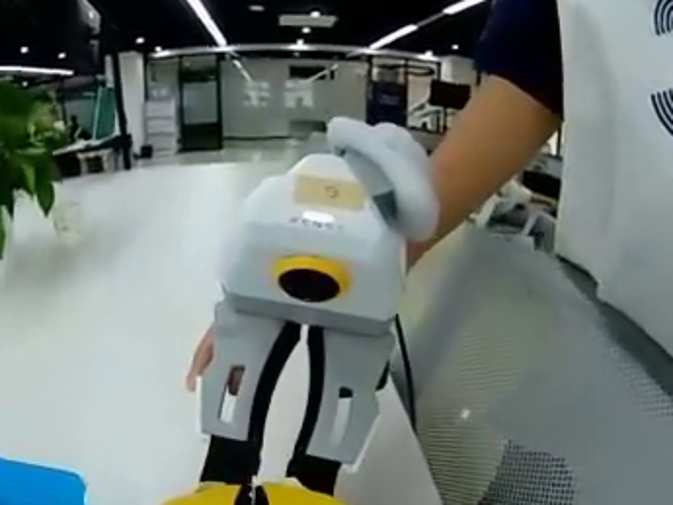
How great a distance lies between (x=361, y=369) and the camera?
177 millimetres

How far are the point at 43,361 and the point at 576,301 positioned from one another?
1.651 feet

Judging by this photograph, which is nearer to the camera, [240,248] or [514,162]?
[240,248]

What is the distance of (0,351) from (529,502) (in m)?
0.552

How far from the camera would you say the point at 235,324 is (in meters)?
0.177

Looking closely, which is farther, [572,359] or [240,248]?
[572,359]

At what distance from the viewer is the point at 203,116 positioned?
16.496 feet

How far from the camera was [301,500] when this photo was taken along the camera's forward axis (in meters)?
0.093

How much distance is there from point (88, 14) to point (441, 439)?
6.505 feet

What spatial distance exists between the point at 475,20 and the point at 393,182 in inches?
226.46

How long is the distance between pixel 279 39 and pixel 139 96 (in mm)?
2023

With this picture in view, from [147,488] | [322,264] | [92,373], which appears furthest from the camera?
[92,373]

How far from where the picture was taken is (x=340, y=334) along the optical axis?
0.597 ft

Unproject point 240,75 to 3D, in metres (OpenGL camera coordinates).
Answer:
(-1.149, 2.381, -5.004)

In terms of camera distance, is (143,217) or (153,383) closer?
(153,383)

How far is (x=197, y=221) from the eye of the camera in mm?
852

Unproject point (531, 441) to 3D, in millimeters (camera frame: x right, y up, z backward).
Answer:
(161, -138, -273)

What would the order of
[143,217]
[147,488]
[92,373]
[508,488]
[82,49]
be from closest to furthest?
1. [147,488]
2. [508,488]
3. [92,373]
4. [143,217]
5. [82,49]

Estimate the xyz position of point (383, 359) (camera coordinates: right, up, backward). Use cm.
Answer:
(2.2, -4.7, -18.0)

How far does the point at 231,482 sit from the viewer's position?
14.8cm

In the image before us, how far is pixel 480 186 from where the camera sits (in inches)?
11.29

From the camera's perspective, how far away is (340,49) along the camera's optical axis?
524.4cm

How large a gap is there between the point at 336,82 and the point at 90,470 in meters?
5.688
